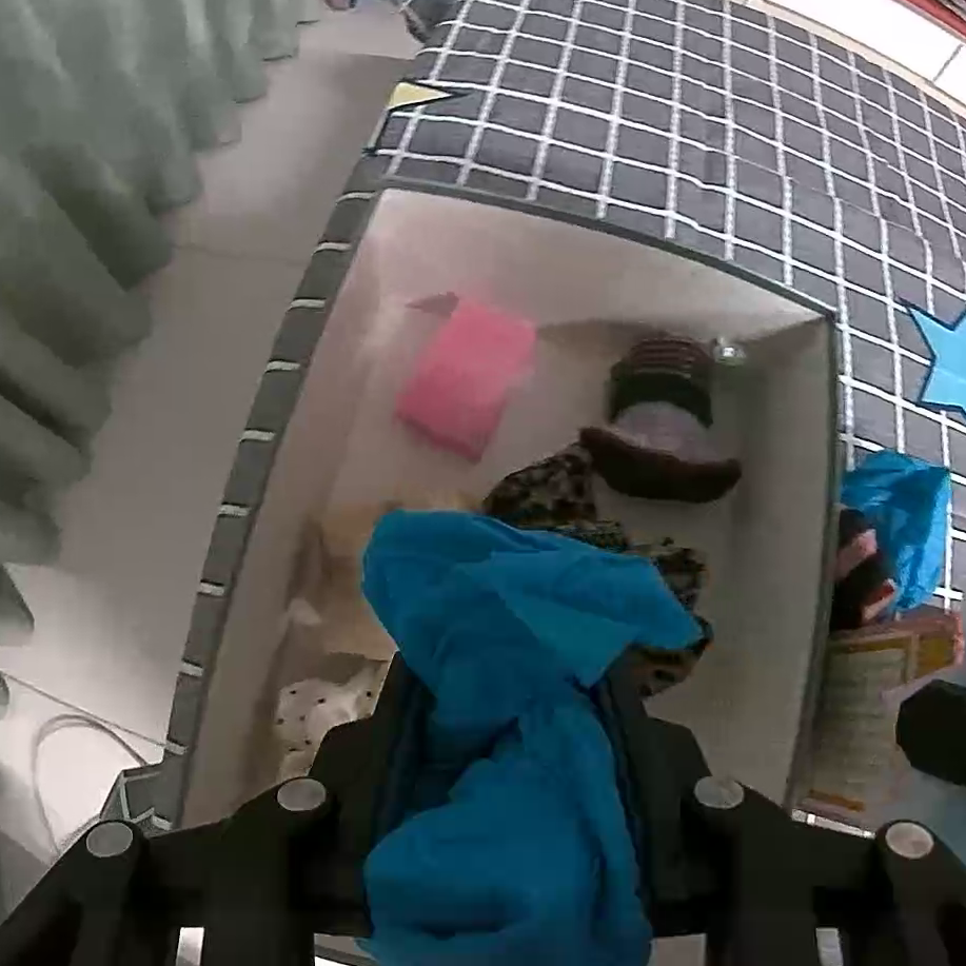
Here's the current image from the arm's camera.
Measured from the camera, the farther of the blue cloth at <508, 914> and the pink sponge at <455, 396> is the pink sponge.
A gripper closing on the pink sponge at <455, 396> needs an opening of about 4.5 cm.
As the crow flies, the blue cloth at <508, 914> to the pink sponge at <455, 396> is 24.9 cm.
